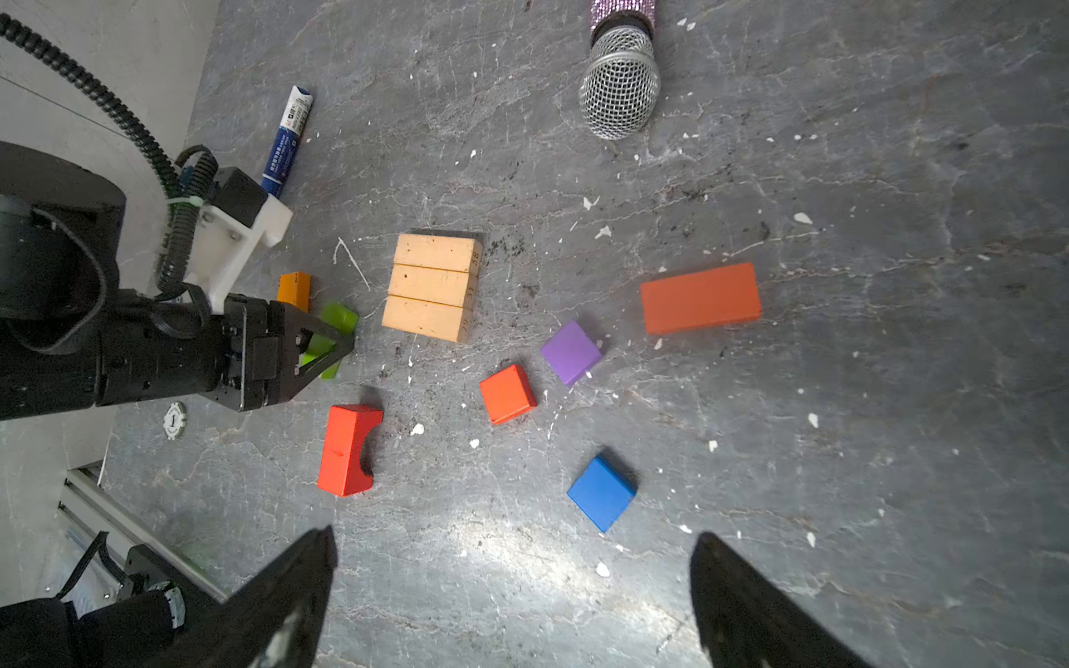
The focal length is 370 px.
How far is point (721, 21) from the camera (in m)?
0.245
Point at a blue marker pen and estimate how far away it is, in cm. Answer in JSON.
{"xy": [287, 140], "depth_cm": 39.6}
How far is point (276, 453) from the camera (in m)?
0.358
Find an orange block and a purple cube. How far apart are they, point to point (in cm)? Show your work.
Orange block: at (710, 298), depth ~ 21.3 cm
Purple cube: at (569, 351), depth ~ 24.1 cm
Difference across the image ~ 8.2 cm
Depth difference = 24.1 - 21.3 = 2.8 cm
Distance = sqrt(difference across the image**2 + depth difference**2) = sqrt(8.2**2 + 2.8**2) = 8.7 cm
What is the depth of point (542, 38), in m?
0.300
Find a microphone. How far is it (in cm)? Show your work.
Pixel: (621, 77)
Edges: (586, 70), (658, 70)
Span in the image = 658 - 586 = 72 px
Physical span ~ 4.3 cm
Depth = focal length * physical span / span in the image = 370 * 4.3 / 72 = 22.1 cm
